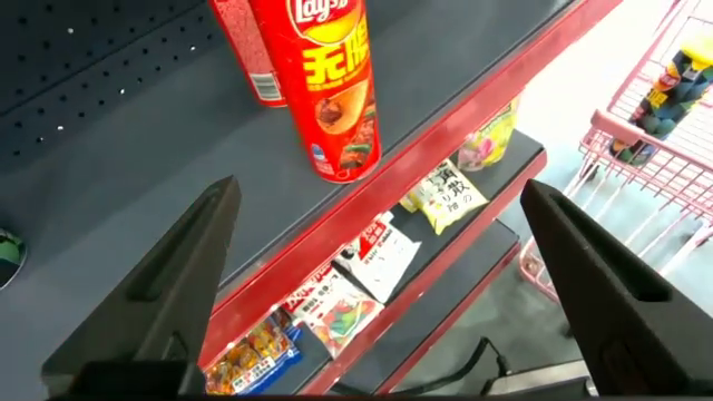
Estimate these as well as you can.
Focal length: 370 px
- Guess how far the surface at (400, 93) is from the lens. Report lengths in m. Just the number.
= 0.364
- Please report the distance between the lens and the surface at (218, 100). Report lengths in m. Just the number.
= 0.405
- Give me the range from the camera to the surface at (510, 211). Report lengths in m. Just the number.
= 1.239
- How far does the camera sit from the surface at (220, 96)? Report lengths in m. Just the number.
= 0.409
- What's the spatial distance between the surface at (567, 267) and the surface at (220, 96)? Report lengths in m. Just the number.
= 0.401
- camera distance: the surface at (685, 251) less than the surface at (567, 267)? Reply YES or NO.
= NO
